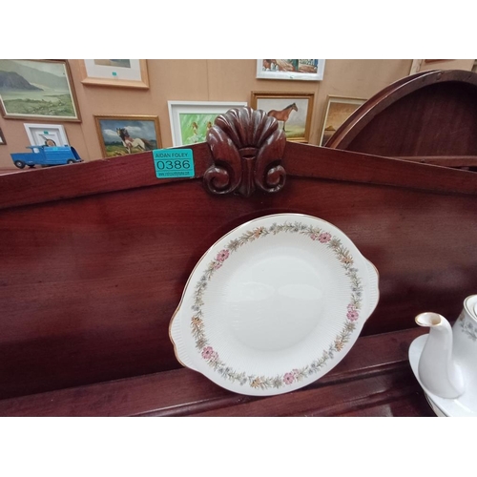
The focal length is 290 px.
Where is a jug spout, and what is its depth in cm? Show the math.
Pixel: (439, 359)
Endpoints: (430, 312), (445, 397)
Size in pixels = √((445 - 430)² + (397 - 312)²) = 86 px
Real size ≈ 11.2 cm
Depth = focal length × real size / size in pixels = 290 × 11.2 / 86 = 37.8 cm
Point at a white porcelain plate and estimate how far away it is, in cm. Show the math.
Pixel: (275, 305)
Endpoints: (177, 359), (361, 256)
Size in pixels = √((361 - 177)² + (359 - 256)²) = 211 px
Real size ≈ 27.6 cm
Depth = focal length × real size / size in pixels = 290 × 27.6 / 211 = 37.9 cm
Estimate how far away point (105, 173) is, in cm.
29.2
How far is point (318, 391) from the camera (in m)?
0.428
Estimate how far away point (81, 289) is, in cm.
34.6
